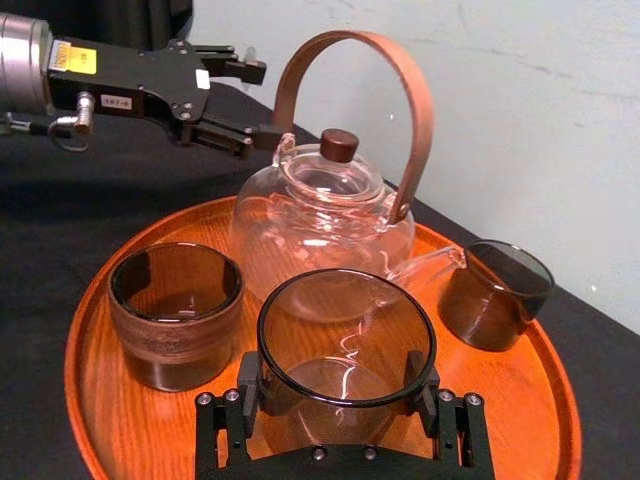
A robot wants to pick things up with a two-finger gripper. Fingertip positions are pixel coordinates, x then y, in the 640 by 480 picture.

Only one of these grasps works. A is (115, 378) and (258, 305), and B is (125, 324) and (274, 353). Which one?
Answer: A

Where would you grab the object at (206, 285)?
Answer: [[92, 324], [256, 310]]

